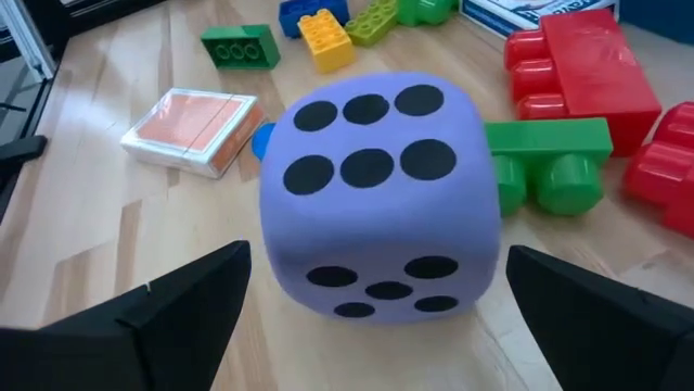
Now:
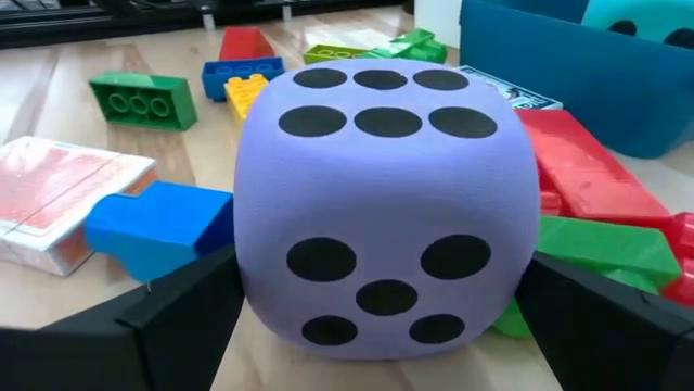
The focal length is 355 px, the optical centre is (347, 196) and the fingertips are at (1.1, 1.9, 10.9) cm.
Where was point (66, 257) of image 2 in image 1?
[217, 167]
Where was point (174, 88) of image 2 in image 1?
[260, 35]
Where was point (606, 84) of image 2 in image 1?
out of view
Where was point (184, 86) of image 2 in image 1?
[268, 31]
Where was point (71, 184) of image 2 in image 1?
[209, 119]
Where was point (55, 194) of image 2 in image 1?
[202, 128]
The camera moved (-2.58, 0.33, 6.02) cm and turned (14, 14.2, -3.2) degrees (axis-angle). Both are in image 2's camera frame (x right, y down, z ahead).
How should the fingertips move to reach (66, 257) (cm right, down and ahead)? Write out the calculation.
Match in image 1: (217, 167)
Lens distortion: small
Corrected for the turn = (217, 167) rotated by (-14, -14.2, 3.2) degrees = (102, 246)
Disparity in x = 102 - 66 = 36 px
Pixels from centre = 102 - 347 = -245 px
Depth = (focal length · move right - pixels from centre · move ahead) / disparity = (355 · (-2.58) - (-245) · 6.02) / 36 = (-915.9 - (-1474.9)) / 36 = 559 / 36 = 15.5 cm
Right of the camera ≈ -12.5 cm
Down from the camera ≈ 2.7 cm
From the fingertips = (right, down, depth) - fingertips = (-12.5, 2.7, 15.5) - (1.1, 1.9, 10.9) = (-13.6, 0.8, 4.6) cm
Between the fingers? no
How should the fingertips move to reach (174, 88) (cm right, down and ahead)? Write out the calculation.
Match in image 1: (260, 35)
Lens distortion: small
Corrected for the turn = (260, 35) rotated by (-14, -14.2, 3.2) degrees = (177, 115)
Disparity in y = 115 - 88 = 27 px
Pixels from centre = 115 - 196 = -81 px
Depth = (focal length · move down - pixels from centre · move ahead) / disparity = (355 · 0.33 - (-81) · 6.02) / 27 = (117.15 - (-487.62)) / 27 = 604.77 / 27 = 22.4 cm
Right of the camera ≈ -11.1 cm
Down from the camera ≈ -6.9 cm
From the fingertips = (right, down, depth) - fingertips = (-11.1, -6.9, 22.4) - (1.1, 1.9, 10.9) = (-12.2, -8.8, 11.5) cm
Between the fingers? no
